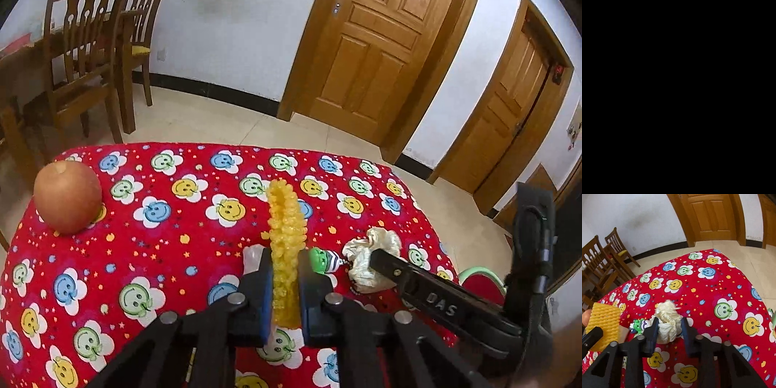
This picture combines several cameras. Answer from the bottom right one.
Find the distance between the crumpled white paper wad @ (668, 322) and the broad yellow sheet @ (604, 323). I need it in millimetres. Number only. 103
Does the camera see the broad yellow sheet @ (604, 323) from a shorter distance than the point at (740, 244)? yes
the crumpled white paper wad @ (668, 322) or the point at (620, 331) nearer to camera crumpled white paper wad @ (668, 322)
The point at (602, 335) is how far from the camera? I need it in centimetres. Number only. 8.8
